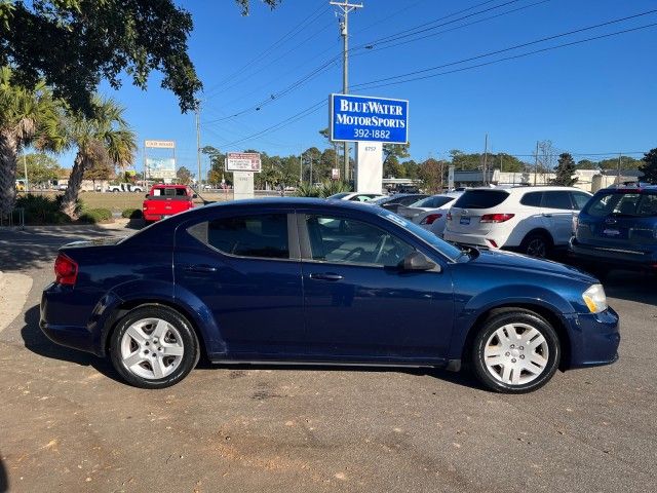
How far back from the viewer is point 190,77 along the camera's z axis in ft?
24.5

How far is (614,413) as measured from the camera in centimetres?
395

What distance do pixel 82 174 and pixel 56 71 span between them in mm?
18545

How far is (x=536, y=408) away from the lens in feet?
13.2

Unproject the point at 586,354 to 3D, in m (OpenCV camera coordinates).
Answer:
(2.06, 0.86, 4.25)

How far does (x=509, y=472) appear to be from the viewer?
10.3ft

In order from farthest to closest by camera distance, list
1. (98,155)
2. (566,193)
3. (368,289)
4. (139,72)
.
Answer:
1. (98,155)
2. (566,193)
3. (139,72)
4. (368,289)

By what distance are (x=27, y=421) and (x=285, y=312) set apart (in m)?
1.97

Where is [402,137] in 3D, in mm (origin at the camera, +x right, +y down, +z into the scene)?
(3256, -4783, 23328)

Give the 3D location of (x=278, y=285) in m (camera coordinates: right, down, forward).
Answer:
(-0.39, 0.30, 4.18)

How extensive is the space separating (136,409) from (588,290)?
3.65 metres

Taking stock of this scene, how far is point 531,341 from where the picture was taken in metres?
4.24

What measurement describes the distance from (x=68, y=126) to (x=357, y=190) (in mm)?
12583

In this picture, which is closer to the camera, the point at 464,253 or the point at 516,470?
the point at 516,470

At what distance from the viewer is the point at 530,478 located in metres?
3.09

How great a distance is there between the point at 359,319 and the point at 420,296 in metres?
0.50

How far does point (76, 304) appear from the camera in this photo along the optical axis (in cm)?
431

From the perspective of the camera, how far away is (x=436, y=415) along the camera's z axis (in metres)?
3.88

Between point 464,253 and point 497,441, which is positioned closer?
point 497,441

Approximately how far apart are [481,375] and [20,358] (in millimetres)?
4198

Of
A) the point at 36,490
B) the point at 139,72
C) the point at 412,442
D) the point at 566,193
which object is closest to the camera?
the point at 36,490

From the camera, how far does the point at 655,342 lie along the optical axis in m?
5.71

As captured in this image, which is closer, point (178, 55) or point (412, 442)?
point (412, 442)
